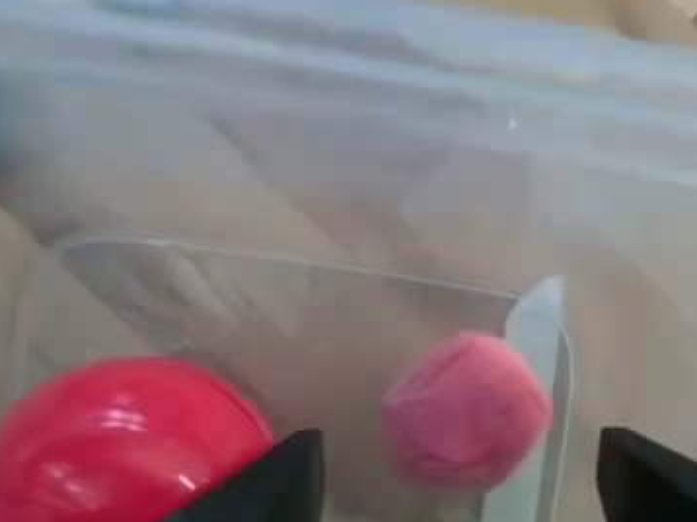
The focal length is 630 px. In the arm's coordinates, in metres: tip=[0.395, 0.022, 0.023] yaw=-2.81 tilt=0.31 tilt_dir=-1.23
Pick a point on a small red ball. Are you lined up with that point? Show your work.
Small red ball: at (468, 406)
Going straight down, the gripper lands at: (458, 443)
Offset right in the picture ≈ 0.002 m
Offset up in the picture ≈ 0.007 m
Picture right, in the arm's axes = (cos(yaw), sin(yaw)) = (cos(-2.81), sin(-2.81)) = (-0.946, -0.326)
Picture up, in the arm's axes = (-sin(yaw), cos(yaw)) = (0.326, -0.946)
Move = offset right · picture right + offset up · picture up = 0.002 · (-0.946, -0.326) + 0.007 · (0.326, -0.946) = (0.000, -0.007) m
Target = tip + move = (0.395, 0.022) + (0.000, -0.007) = (0.395, 0.015) m
Distance to move = √(0.000² + (-0.007)²) = 0.007 m
Lined up (within 0.02 m)? 0.007 < 0.02, so yes
